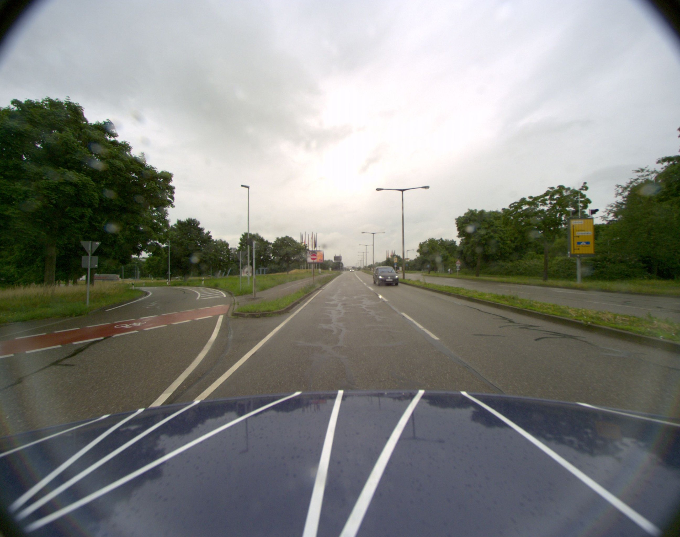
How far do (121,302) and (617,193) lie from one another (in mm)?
42749

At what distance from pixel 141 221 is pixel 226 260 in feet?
198

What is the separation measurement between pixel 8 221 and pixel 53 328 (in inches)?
240

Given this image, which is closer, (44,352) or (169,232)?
(44,352)

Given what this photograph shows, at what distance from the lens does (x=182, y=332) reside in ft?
22.5

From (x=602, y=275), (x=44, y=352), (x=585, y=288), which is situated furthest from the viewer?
(x=602, y=275)

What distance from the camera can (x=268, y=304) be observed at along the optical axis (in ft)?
33.1

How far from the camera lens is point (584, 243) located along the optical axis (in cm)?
1914

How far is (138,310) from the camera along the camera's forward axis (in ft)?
40.3

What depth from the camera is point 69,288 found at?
46.3 feet

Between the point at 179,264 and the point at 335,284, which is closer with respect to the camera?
the point at 335,284

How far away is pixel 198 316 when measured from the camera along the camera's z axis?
946cm

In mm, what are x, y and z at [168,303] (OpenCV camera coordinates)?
(-10504, 1961, 14534)

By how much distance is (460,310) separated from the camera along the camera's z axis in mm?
8884

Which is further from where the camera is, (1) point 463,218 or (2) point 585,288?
(1) point 463,218

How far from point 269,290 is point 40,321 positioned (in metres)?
11.4

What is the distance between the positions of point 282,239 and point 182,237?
27873 millimetres

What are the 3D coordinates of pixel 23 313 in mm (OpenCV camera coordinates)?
(-13507, 1788, 10135)

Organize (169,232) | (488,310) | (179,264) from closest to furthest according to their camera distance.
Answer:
(488,310) → (169,232) → (179,264)

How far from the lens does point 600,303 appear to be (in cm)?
1062

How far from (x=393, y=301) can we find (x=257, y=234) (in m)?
69.9

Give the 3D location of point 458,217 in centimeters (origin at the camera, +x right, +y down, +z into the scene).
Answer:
(1793, -813, 3636)

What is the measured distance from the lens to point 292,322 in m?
7.70
